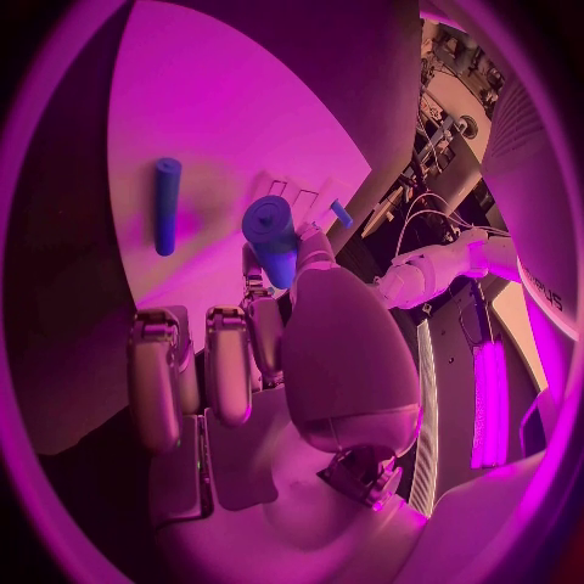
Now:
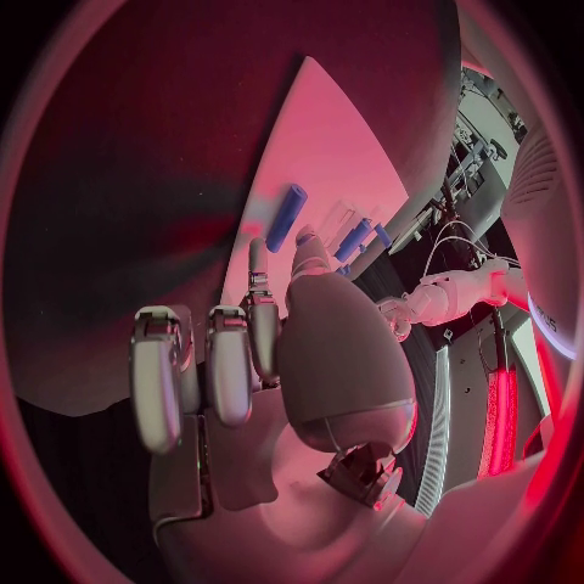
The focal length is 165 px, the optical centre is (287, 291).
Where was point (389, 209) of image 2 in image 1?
[349, 183]
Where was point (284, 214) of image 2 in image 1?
[160, 203]
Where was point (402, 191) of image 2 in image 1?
[361, 160]
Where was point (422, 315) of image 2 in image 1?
[396, 299]
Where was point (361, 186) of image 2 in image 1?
[295, 149]
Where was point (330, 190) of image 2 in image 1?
[240, 157]
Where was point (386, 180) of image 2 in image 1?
[334, 142]
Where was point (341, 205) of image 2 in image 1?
[266, 176]
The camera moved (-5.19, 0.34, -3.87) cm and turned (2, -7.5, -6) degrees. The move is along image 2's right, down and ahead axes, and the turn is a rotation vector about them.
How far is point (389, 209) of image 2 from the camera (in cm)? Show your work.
Same point in image 1: (349, 183)
Lens distortion: too large to triangulate
Depth by eye ≈ 27.8 cm
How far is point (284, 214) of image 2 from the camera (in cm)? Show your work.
Same point in image 1: (160, 203)
Lens distortion: too large to triangulate
Depth by eye ≈ 11.6 cm
